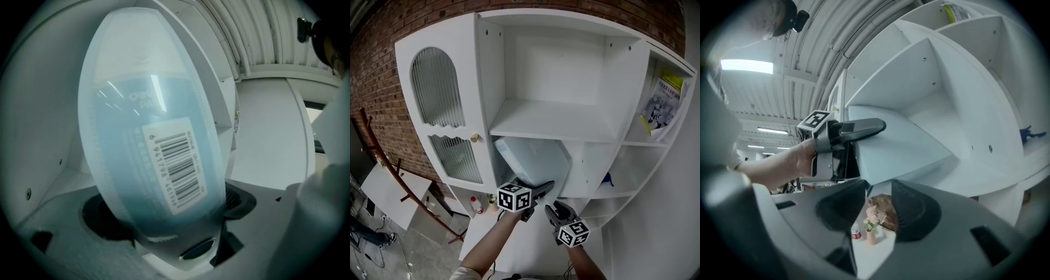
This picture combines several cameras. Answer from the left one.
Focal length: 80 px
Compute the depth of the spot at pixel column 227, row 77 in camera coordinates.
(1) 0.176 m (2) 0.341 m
2
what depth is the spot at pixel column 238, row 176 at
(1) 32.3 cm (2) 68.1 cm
2
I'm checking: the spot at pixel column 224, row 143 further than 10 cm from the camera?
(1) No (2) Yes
2
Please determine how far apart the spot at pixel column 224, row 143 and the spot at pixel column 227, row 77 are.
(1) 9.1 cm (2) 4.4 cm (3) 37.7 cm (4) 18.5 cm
3
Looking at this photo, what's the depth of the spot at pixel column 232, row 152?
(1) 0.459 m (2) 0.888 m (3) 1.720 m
1
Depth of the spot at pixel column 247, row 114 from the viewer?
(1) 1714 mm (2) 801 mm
2
